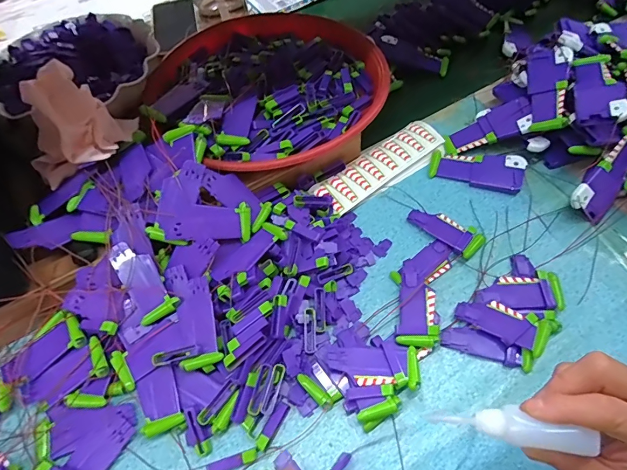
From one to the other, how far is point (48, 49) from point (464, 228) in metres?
0.602

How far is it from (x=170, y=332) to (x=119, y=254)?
9.7 centimetres

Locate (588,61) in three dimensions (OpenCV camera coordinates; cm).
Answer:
(35.2, -22.3, 50.2)

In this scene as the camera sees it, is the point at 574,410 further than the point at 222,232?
No

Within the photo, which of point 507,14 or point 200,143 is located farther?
point 507,14

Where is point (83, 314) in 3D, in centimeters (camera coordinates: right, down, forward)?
(-23.6, 8.2, 42.8)

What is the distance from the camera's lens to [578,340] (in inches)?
16.03

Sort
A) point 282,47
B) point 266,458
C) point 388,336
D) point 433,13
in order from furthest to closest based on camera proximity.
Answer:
point 433,13 → point 282,47 → point 388,336 → point 266,458

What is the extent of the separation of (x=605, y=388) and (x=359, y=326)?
239 mm

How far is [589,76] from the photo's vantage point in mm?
491

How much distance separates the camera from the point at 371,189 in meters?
0.519

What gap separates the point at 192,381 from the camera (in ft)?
1.339

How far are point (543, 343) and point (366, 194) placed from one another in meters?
0.259

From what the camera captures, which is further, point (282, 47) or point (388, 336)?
point (282, 47)

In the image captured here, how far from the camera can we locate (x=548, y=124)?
487 millimetres

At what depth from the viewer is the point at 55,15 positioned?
888 millimetres

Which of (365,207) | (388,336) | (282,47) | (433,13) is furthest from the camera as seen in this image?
(433,13)

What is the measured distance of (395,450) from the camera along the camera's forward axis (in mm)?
373

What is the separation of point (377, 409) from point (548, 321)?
199 mm

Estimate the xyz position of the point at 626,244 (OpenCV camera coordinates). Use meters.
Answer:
(0.371, 0.011, 0.461)

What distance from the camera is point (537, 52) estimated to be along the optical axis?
531 mm

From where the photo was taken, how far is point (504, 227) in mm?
485

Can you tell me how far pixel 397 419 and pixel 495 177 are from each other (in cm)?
32.5
